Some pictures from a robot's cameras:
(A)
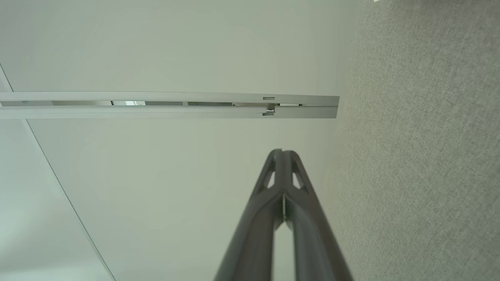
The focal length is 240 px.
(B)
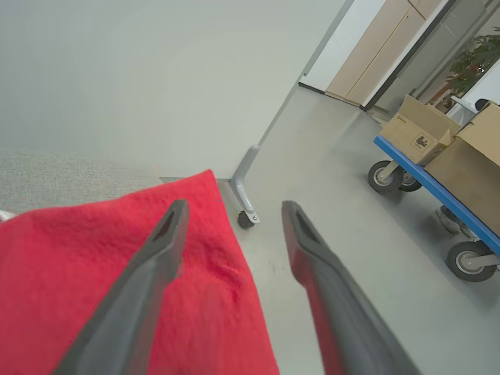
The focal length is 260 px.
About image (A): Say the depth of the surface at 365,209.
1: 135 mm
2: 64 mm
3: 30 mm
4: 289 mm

4

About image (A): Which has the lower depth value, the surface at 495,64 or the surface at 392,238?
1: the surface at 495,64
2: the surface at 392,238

1

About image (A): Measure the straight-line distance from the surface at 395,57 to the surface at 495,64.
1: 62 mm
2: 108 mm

2

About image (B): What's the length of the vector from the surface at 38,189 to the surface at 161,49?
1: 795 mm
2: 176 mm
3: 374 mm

3

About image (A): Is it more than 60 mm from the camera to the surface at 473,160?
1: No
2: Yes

2

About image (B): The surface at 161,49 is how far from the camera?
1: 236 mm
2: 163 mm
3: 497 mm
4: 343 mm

3

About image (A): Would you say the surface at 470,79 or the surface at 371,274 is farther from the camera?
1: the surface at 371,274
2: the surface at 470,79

1

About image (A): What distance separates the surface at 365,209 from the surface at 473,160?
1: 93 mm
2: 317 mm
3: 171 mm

3

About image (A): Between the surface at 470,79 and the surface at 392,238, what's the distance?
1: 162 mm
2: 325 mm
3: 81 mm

1

